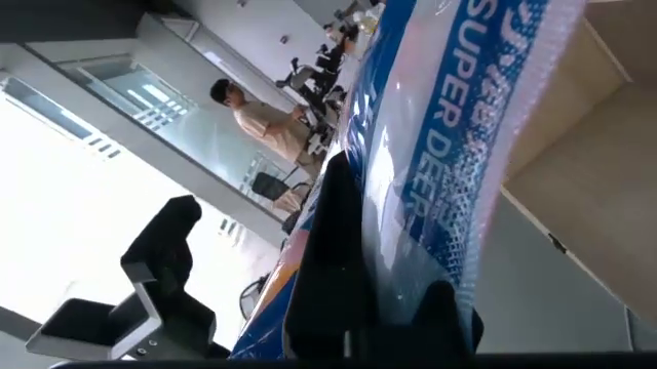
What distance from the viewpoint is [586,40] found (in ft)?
2.198

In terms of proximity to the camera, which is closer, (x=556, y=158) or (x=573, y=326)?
(x=556, y=158)

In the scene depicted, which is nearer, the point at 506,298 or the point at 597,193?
the point at 597,193

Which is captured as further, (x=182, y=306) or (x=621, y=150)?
(x=621, y=150)

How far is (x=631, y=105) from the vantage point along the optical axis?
0.678 metres

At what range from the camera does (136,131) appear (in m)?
2.449

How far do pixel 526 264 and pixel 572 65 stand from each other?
1041mm

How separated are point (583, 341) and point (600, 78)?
909mm

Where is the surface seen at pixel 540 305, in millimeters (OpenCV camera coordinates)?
(828, 490, 1305)

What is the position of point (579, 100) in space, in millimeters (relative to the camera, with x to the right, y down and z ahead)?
(545, -176, 727)

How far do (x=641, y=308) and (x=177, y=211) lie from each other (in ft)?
2.035

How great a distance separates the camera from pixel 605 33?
0.649 metres

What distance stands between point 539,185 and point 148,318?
782 mm

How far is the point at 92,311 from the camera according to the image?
0.344 m

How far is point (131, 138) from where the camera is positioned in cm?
245.8

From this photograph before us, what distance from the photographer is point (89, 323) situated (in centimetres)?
33.4

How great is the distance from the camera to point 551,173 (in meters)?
0.737

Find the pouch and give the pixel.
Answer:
(453, 134)
